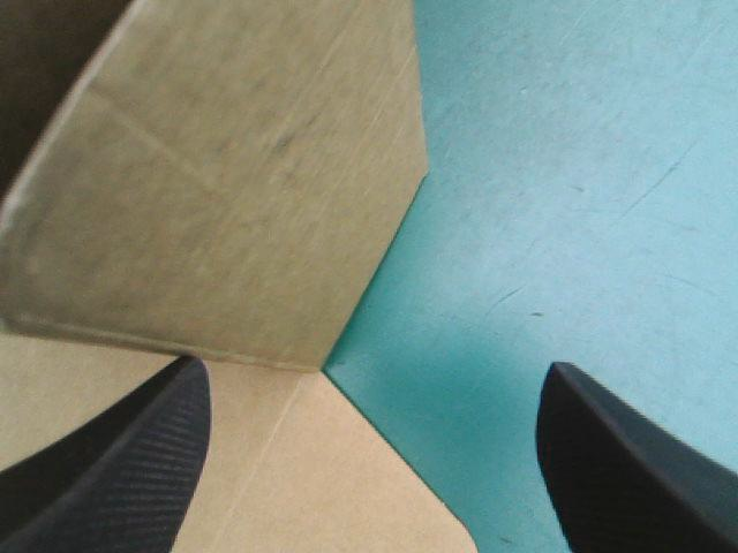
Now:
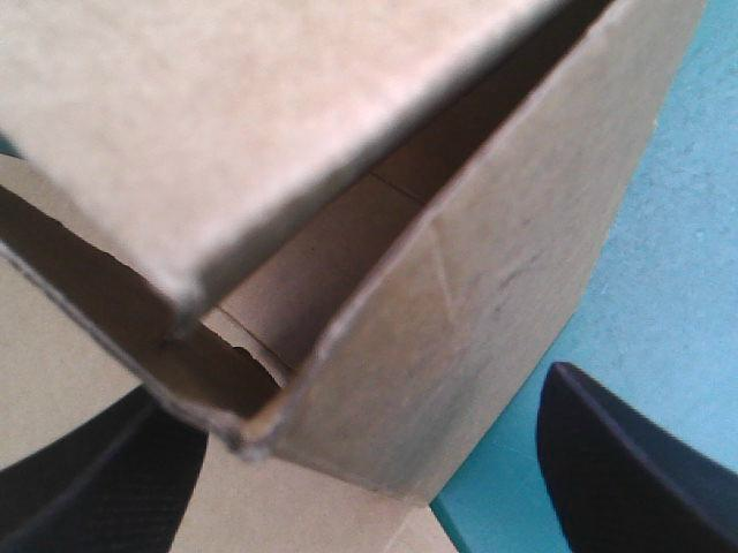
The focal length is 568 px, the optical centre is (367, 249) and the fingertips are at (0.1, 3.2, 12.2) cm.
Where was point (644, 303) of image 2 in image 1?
[482, 161]
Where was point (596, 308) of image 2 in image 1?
[443, 172]
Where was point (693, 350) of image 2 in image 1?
[527, 195]
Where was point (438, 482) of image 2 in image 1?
[319, 347]
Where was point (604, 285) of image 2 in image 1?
[447, 150]
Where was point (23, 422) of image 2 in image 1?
out of view
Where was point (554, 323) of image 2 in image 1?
[394, 187]
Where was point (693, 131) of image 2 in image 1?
out of view
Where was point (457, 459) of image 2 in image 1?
[332, 323]
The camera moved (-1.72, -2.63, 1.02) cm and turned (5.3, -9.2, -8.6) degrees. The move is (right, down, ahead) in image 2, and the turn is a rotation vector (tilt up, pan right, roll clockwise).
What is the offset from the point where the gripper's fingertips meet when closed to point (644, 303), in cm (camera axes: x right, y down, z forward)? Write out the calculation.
Match in image 1: (482, 161)
Lens distortion: small
With the camera's turn undone = (482, 161) rotated by (-5.3, 9.2, 8.6) degrees = (588, 237)
Disparity in y = 237 − 303 = -66 px
Pixels from centre = 237 − 249 = -12 px
Depth = (focal length × move down − pixels from centre × move ahead) / disparity = (568 × (-2.63) − (-12) × 1.02) / (-66) = (-1493.84 − (-12.24)) / (-66) = -1481.6 / (-66) = 22.4 cm
Right of the camera = (x − centre x) × depth / focal length = (644 − 367) × 22.4 / 568 = 10.9 cm
Down from the camera = (y − centre y) × depth / focal length = (303 − 249) × 22.4 / 568 = 2.1 cm
Offset = (right, down, depth) − fingertips = (10.9, 2.1, 22.4) − (0.1, 3.2, 12.2) = (10.8, -1.1, 10.2) cm
Between the fingers? no
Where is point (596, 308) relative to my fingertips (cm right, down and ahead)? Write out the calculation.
Match in image 1: (443, 172)
Lens distortion: small
With the camera's turn undone = (443, 172) rotated by (-5.3, 9.2, 8.6) degrees = (545, 243)
Disparity in y = 243 − 308 = -65 px
Pixels from centre = 243 − 249 = -6 px
Depth = (focal length × move down − pixels from centre × move ahead) / disparity = (568 × (-2.63) − (-6) × 1.02) / (-65) = (-1493.84 − (-6.12)) / (-65) = -1487.72 / (-65) = 22.9 cm
Right of the camera = (x − centre x) × depth / focal length = (596 − 367) × 22.9 / 568 = 9.2 cm
Down from the camera = (y − centre y) × depth / focal length = (308 − 249) × 22.9 / 568 = 2.4 cm
Offset = (right, down, depth) − fingertips = (9.2, 2.4, 22.9) − (0.1, 3.2, 12.2) = (9.1, -0.8, 10.7) cm
Between the fingers? no
